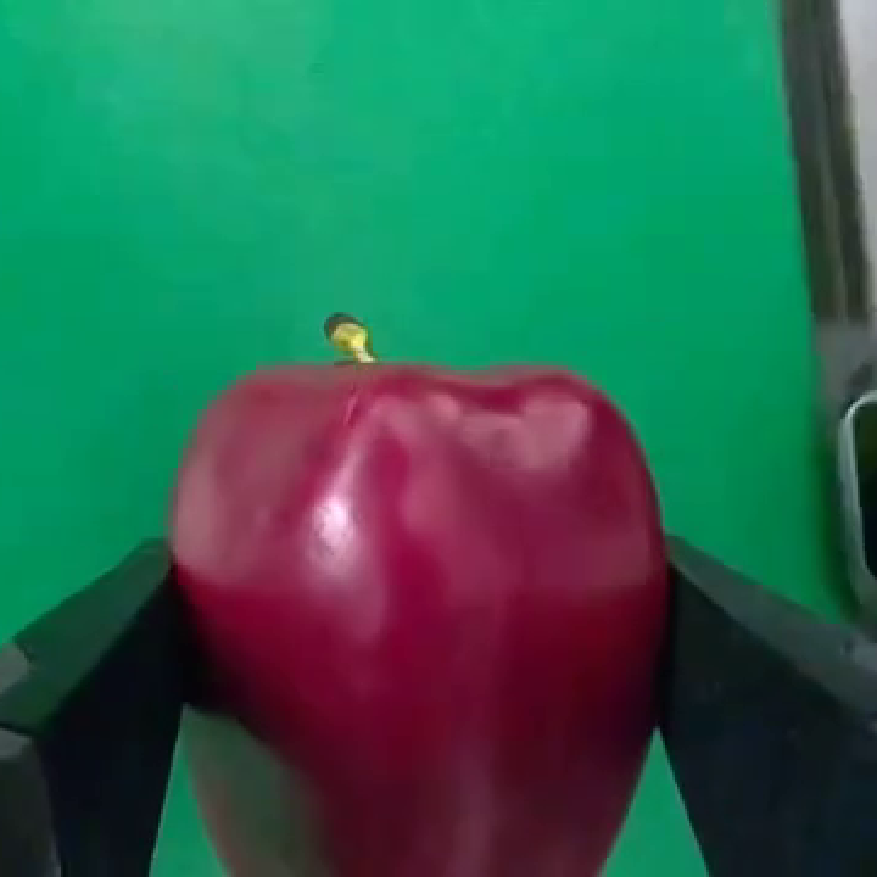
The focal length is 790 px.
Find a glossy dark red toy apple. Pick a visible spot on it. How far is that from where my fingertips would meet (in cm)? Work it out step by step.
Where the fingertips would meet: pixel (411, 584), depth ≈ 11.0 cm
Glossy dark red toy apple: pixel (417, 537), depth ≈ 7.9 cm
Ahead = object depth - fingertip depth = 7.9 - 11.0 = -3.1 cm
Right of the fingertips ≈ -0.2 cm
Down from the fingertips ≈ -1.0 cm
Distance = √(ahead² + right² + down²) = √((-3.1)² + (-0.2)² + (-1.0)²) = 3.3 cm
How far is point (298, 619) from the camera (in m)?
0.081
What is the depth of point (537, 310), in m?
0.173
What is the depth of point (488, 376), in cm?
8.9
